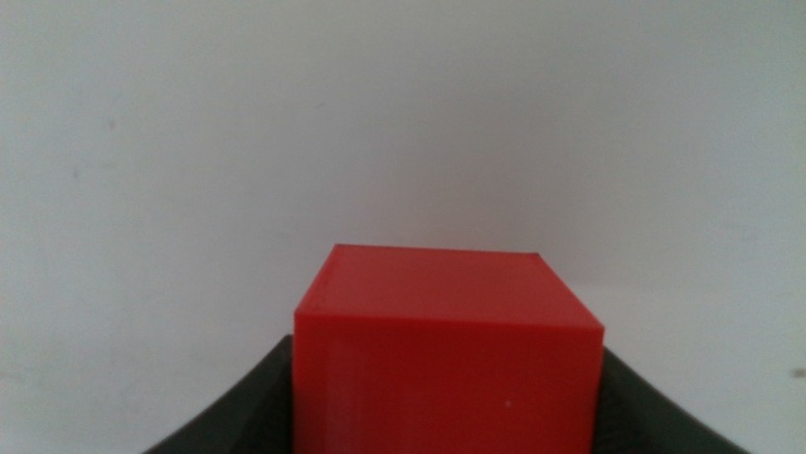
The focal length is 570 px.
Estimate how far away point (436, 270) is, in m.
0.146
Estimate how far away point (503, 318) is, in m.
0.105
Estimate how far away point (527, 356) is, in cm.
10.2
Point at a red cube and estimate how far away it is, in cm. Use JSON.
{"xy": [448, 348], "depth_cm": 10.1}
